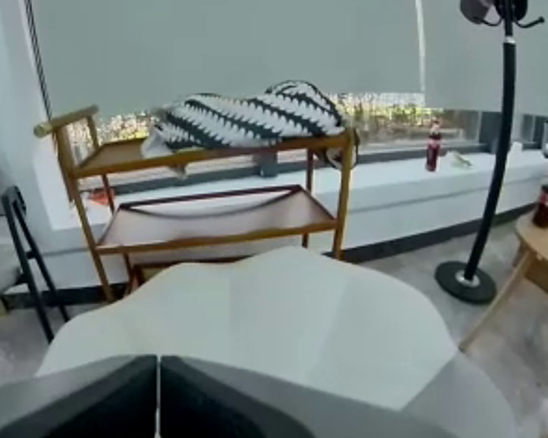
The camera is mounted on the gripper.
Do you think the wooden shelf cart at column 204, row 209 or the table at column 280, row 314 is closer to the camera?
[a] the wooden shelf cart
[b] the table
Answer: [b] the table
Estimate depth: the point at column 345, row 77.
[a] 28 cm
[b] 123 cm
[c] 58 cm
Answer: [b] 123 cm
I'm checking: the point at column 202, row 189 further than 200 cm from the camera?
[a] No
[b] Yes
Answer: [a] No
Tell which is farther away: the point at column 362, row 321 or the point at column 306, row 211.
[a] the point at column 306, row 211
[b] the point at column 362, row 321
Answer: [a] the point at column 306, row 211
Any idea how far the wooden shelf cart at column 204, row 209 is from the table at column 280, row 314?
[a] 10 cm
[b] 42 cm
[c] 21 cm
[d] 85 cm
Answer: [b] 42 cm
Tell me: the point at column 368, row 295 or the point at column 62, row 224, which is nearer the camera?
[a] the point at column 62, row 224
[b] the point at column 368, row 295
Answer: [b] the point at column 368, row 295
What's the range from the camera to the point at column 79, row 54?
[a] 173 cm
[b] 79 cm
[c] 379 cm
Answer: [b] 79 cm
